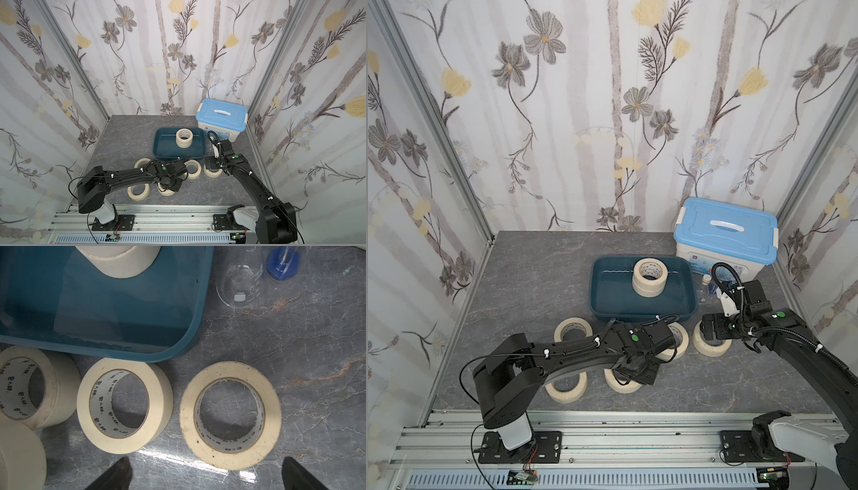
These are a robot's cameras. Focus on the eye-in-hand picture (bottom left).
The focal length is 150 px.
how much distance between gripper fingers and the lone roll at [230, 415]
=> 4.7in
